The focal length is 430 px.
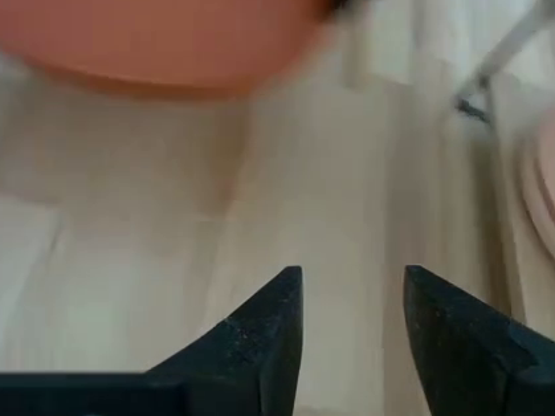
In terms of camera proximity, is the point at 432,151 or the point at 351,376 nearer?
the point at 351,376

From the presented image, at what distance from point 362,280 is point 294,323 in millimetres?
202

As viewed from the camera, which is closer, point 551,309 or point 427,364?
point 427,364

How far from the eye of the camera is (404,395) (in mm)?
255

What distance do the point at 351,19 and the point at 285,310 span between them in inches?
14.76

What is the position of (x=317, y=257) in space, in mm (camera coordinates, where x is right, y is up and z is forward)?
(26, -32, 281)

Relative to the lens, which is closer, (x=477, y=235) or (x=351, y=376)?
(x=351, y=376)

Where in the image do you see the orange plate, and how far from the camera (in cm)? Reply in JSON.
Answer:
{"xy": [135, 27], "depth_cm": 22.5}

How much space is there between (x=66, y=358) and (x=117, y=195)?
3.65 inches

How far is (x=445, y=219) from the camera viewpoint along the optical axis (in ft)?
1.053

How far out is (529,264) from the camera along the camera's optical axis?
0.870 ft

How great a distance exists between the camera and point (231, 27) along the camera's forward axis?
0.802 feet

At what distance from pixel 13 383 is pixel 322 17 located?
10.07 inches

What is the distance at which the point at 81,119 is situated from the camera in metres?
0.283

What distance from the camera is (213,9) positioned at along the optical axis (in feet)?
0.818

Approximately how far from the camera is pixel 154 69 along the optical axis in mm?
208

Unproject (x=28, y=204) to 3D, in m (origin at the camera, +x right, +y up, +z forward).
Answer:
(-0.136, 0.002, 0.252)

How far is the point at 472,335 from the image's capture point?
66 millimetres
